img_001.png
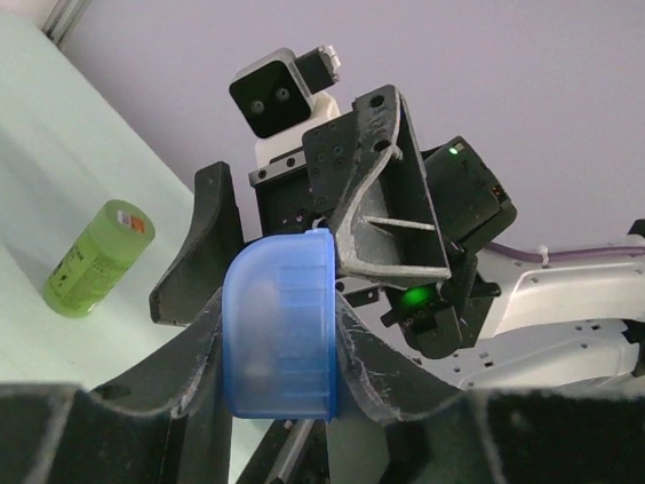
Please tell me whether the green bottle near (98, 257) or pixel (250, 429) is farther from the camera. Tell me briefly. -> Pixel (250, 429).
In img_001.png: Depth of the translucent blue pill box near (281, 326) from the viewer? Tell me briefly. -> Close to 10.1 cm.
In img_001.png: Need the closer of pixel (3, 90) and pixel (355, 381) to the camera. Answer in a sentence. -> Pixel (355, 381) is nearer the lens.
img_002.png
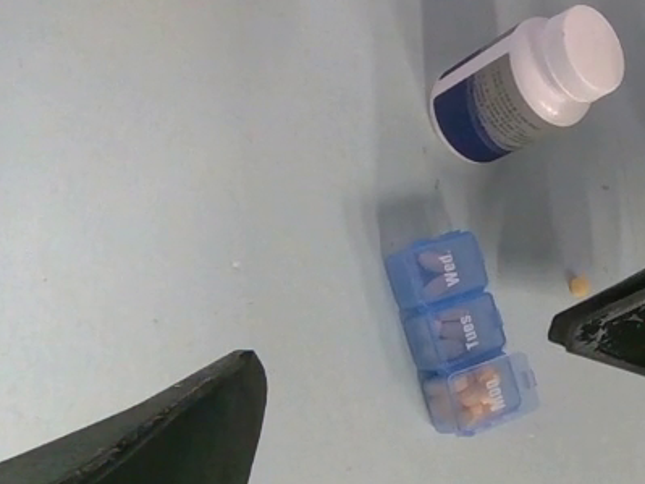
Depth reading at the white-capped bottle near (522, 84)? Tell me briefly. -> About 28.8 cm from the camera.
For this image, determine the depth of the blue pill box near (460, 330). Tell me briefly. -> 29.5 cm from the camera.
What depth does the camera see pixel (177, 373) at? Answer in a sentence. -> Its depth is about 26.2 cm.
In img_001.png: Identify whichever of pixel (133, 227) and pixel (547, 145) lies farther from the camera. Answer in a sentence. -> The more distant is pixel (547, 145).
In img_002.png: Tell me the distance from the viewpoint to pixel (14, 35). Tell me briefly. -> Estimated at 26.4 cm.
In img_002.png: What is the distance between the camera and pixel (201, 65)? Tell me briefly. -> Approximately 29.3 cm.
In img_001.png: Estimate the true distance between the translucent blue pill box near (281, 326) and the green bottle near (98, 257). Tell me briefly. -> Looks like 34.0 cm.
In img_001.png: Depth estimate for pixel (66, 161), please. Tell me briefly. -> 57.7 cm from the camera.
